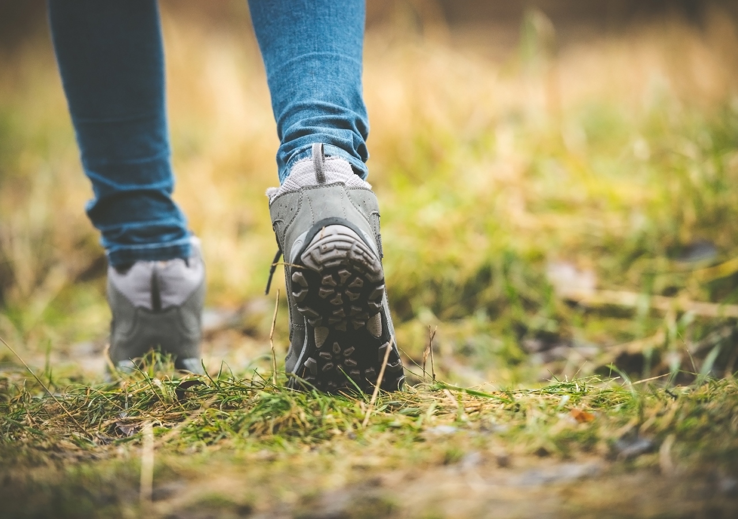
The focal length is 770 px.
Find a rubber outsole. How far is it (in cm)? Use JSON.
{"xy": [343, 315], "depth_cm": 61.1}
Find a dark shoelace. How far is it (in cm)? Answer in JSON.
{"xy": [272, 270], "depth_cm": 68.2}
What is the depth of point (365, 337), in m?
0.633
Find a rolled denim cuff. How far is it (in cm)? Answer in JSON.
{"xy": [149, 252], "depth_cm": 79.8}
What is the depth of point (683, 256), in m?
1.086
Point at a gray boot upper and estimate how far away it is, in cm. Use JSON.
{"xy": [158, 309], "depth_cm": 80.2}
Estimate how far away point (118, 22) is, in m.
0.755
